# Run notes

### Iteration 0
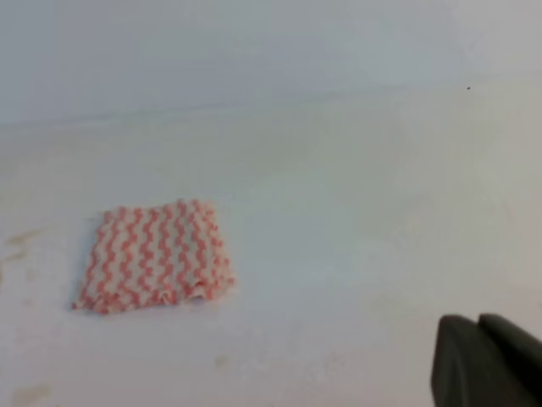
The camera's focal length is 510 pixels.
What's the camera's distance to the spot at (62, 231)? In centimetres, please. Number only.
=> 39.9

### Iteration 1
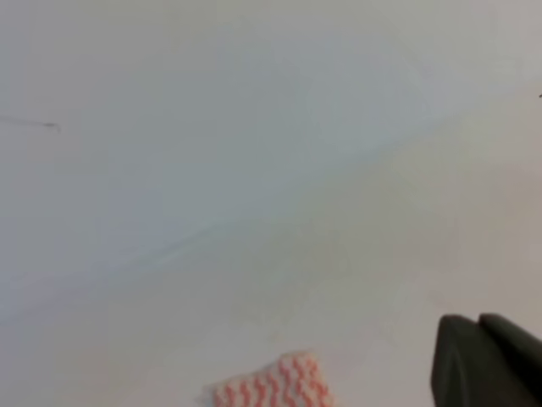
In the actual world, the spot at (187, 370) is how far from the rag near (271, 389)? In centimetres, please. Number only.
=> 8.3
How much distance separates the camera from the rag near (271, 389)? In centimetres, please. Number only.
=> 39.1
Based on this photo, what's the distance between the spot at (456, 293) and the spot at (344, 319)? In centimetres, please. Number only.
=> 8.7
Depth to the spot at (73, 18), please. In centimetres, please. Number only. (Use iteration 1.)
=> 36.3
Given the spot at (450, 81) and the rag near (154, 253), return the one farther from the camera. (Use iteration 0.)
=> spot at (450, 81)
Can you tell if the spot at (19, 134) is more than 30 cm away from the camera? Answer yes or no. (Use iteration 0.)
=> yes
